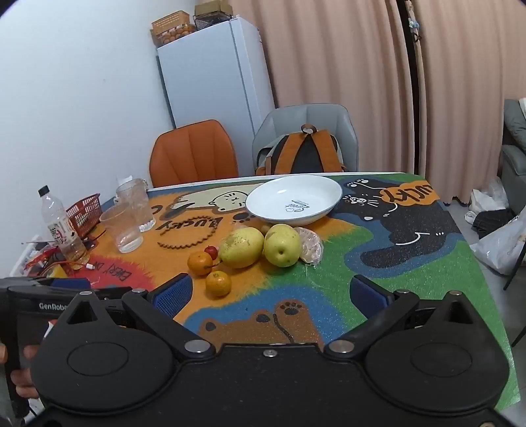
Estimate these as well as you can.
Determine whether the yellow apple located at x=282, y=246 is narrower than 72 millimetres. (Y/N)
Answer: Y
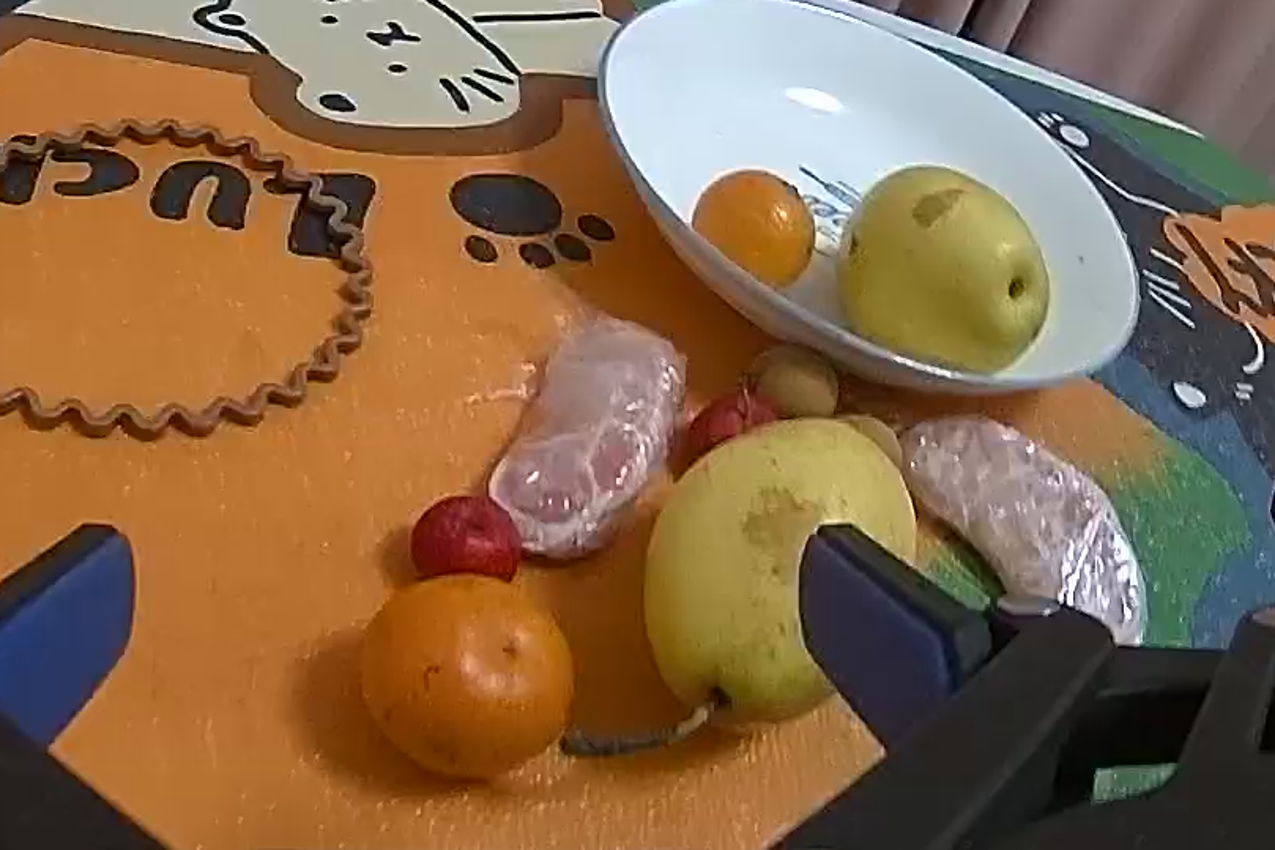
Determine whether the small orange located at x=462, y=658 is narrower than 20 millimetres. (Y/N)
Answer: N
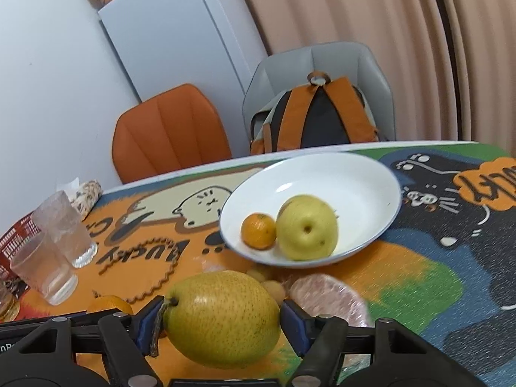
Determine whether the yellow apple-like fruit located at x=307, y=221 is narrower than 100 millimetres. (Y/N)
Answer: Y
